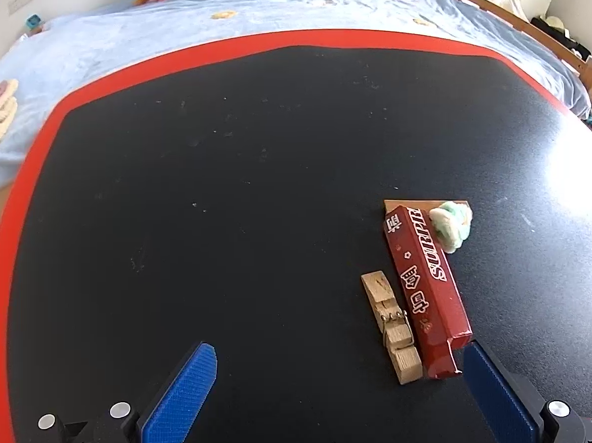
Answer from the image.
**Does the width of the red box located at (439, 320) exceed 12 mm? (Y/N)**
Y

